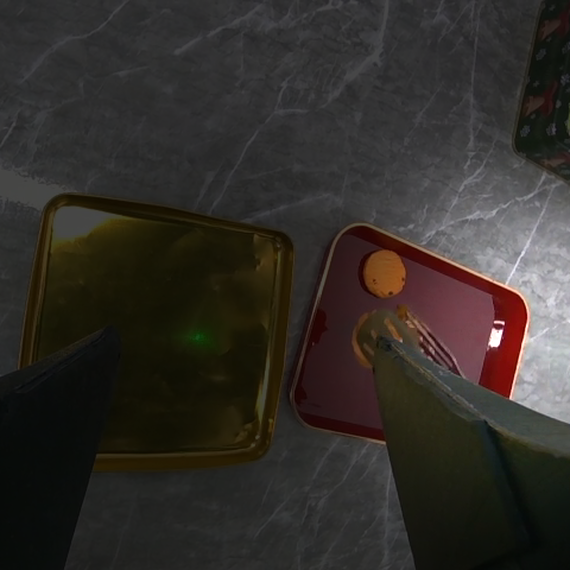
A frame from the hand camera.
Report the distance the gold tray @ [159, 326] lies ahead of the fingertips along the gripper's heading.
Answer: Roughly 104 millimeters.
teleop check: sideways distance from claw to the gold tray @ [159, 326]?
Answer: 68 millimeters left.
